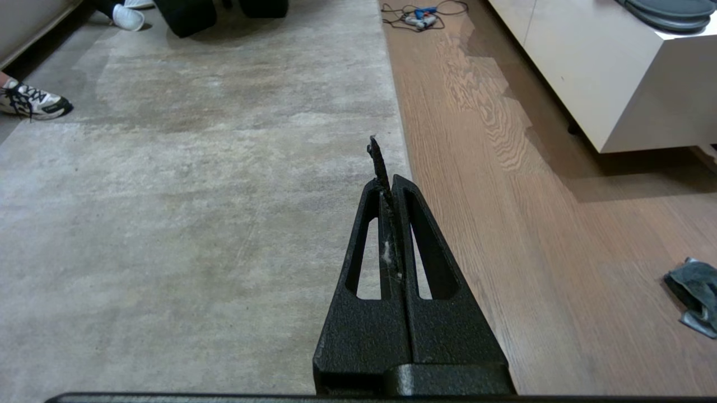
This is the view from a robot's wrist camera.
please estimate depth for pixel x=125, y=202
Roughly is fine. Reply in plain English.
=> The distance between the camera and pixel x=125, y=202 comes out to 41 inches.
How far is pixel x=224, y=205 from where the picture was taken? Roughly is fine. Reply in plain English.
=> Relative to the camera, pixel x=224, y=205 sits at a depth of 40 inches.
Find the depth of pixel x=270, y=95. Roughly is fine. Reply in plain English.
=> From the viewpoint of this photo, pixel x=270, y=95 is 54 inches away.
Need the closer of pixel x=613, y=266 and pixel x=493, y=133 to the camera. Reply in plain English.
=> When pixel x=613, y=266 and pixel x=493, y=133 are compared by distance to the camera, the closer is pixel x=613, y=266.
Straight-line distance, pixel x=273, y=351 to pixel x=125, y=202? Roughly is fine. Reply in plain English.
=> Measured point to point, pixel x=273, y=351 and pixel x=125, y=202 are 26 inches apart.
Tell me: pixel x=404, y=159 or pixel x=273, y=351, which is nearer the camera? Reply in plain English.
=> Between pixel x=273, y=351 and pixel x=404, y=159, the nearer to the camera turns out to be pixel x=273, y=351.
Estimate the real-world distance between pixel x=270, y=95 and pixel x=493, y=133. Roughly is fine. Reply in plain English.
=> As the crow flies, pixel x=270, y=95 to pixel x=493, y=133 is 32 inches.
